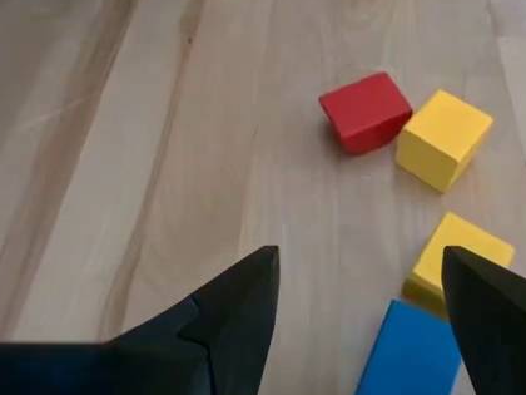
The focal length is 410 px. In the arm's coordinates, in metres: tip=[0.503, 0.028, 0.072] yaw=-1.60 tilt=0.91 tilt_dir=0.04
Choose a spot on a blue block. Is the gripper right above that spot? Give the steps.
Blue block: pixel (410, 359)
Spot straight below the gripper: (361, 325)
Error right in the picture ~ 0.015 m
Error up in the picture ~ -0.017 m
Picture right, in the arm's axes = (cos(yaw), sin(yaw)) = (cos(-1.60), sin(-1.60)) = (-0.029, -1.000)
Picture up, in the arm's axes = (-sin(yaw), cos(yaw)) = (1.000, -0.029)
Move = error right * picture right + error up * picture up = 0.015 * (-0.029, -1.000) + (-0.017) * (1.000, -0.029) = (-0.017, -0.015) m
Target = tip + move = (0.503, 0.028) + (-0.017, -0.015) = (0.486, 0.013) m
Distance to move = sqrt((-0.017)**2 + (-0.015)**2) = 0.023 m
Lined up (within 0.02 m)? 0.023 >= 0.02, so no
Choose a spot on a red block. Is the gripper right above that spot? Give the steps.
Red block: pixel (365, 112)
Spot straight below the gripper: (361, 325)
Error right in the picture ~ 0.005 m
Error up in the picture ~ 0.095 m
Picture right, in the arm's axes = (cos(yaw), sin(yaw)) = (cos(-1.60), sin(-1.60)) = (-0.029, -1.000)
Picture up, in the arm's axes = (-sin(yaw), cos(yaw)) = (1.000, -0.029)
Move = error right * picture right + error up * picture up = 0.005 * (-0.029, -1.000) + 0.095 * (1.000, -0.029) = (0.095, -0.008) m
Target = tip + move = (0.503, 0.028) + (0.095, -0.008) = (0.598, 0.020) m
Distance to move = sqrt(0.095**2 + (-0.008)**2) = 0.095 m
Lined up (within 0.02 m)? 0.095 >= 0.02, so no
